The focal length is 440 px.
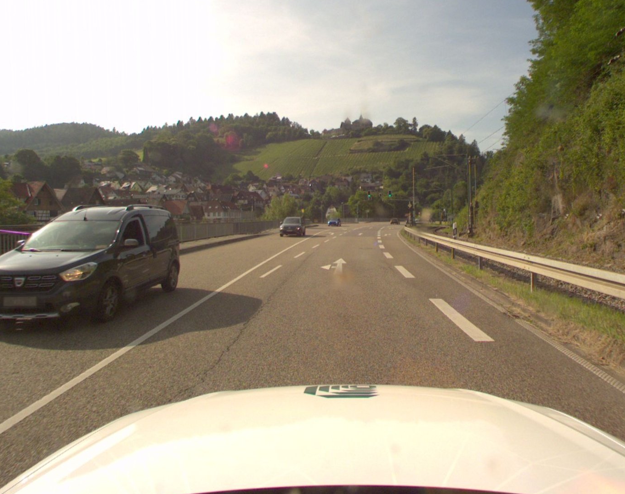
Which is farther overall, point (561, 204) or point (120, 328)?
point (561, 204)

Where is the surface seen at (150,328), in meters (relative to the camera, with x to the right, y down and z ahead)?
(-2.25, 1.12, 6.41)

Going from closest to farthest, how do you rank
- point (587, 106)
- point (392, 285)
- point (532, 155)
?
1. point (392, 285)
2. point (587, 106)
3. point (532, 155)

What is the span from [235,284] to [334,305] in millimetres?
3395

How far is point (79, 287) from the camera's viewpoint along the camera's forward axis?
7.19m

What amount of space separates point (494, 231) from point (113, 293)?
29692 millimetres

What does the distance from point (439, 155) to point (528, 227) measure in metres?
15.7

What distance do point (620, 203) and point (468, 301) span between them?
1285 centimetres

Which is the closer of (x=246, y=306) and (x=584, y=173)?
(x=246, y=306)

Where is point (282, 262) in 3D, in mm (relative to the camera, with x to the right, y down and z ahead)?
(-1058, 513, 16314)

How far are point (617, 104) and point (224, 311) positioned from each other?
20.3m

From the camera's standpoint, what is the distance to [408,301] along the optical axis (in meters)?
8.28

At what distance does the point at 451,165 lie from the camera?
38.6m

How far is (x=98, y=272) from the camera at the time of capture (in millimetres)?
7377

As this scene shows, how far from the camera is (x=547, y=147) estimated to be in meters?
23.5

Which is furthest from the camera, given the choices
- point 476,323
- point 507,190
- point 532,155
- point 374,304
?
point 507,190

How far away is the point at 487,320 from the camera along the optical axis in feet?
22.0

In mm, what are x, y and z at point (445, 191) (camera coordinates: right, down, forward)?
(21081, -8688, 68261)

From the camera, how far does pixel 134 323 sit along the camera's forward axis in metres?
6.80

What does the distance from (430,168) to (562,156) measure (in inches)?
779

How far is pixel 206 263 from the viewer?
626 inches

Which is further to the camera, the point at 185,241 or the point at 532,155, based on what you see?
the point at 532,155

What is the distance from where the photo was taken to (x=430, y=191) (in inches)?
2708
